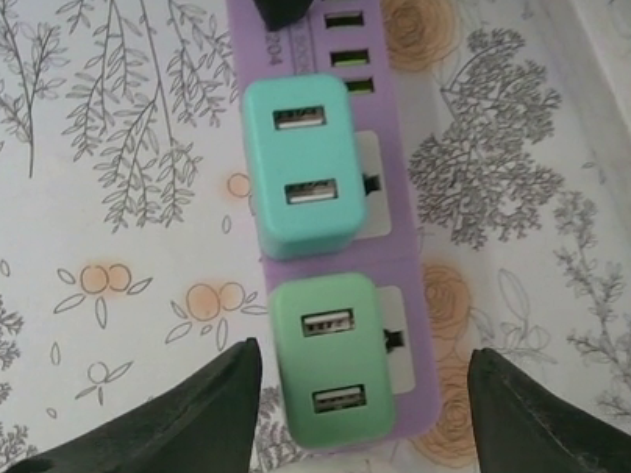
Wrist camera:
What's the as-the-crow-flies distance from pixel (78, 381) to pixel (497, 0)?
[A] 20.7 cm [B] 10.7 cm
[A]
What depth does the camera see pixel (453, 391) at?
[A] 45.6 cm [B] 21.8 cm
[B]
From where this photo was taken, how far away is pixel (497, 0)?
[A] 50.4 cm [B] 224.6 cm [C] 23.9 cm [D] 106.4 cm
[C]
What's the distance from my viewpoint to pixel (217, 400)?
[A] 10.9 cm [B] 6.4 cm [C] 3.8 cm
[A]
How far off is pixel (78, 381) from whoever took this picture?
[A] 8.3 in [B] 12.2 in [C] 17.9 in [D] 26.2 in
[A]
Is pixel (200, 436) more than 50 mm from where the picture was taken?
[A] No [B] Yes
[B]
